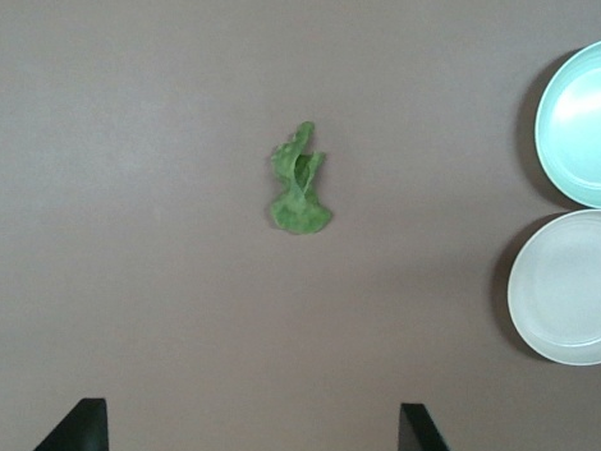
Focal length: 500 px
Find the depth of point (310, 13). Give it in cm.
58.9 cm.
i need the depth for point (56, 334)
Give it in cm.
62.4 cm.
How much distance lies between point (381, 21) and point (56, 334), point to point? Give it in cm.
56.1 cm.
